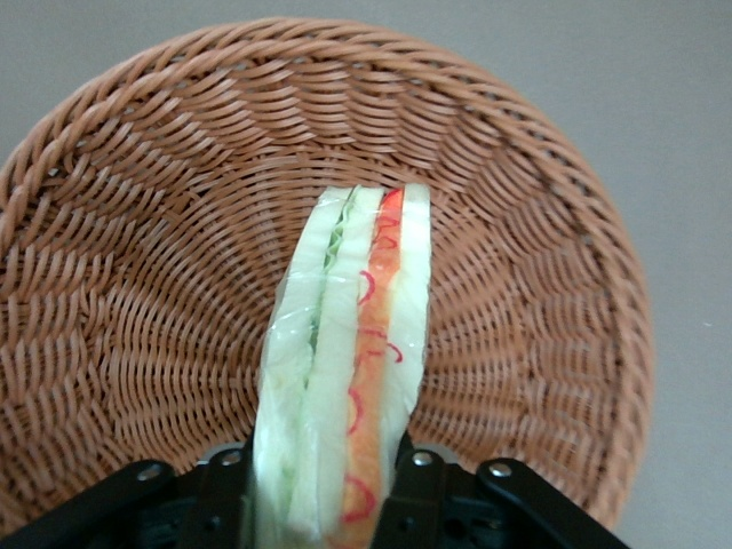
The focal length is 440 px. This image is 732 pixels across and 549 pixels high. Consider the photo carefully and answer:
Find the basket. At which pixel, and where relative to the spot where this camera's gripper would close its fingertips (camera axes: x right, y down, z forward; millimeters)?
[149, 286], offset (-97, -49, 57)

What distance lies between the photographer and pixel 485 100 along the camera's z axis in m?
0.173

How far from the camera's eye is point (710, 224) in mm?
233

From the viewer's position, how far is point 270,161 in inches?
8.43

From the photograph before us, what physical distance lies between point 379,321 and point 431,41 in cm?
15.7

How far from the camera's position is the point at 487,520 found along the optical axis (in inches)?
4.03

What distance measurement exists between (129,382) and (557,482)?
0.215 meters

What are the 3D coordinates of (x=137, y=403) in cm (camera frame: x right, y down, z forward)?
(-11.8, 6.3, 22.5)

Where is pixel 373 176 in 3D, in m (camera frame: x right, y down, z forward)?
(0.002, -0.050, 0.216)

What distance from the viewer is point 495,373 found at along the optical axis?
0.226 m

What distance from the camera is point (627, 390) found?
0.185 metres

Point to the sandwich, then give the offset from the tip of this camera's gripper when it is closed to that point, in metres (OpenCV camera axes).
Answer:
(349, 355), offset (0.006, -0.030, -0.031)

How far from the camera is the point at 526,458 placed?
22.2 centimetres

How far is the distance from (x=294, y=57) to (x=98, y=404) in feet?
0.628

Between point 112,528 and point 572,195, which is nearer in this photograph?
point 112,528

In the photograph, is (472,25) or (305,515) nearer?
(305,515)

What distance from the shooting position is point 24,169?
0.171 metres

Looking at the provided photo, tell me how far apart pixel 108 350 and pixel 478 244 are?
0.194 metres

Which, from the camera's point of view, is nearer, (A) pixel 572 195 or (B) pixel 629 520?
(A) pixel 572 195
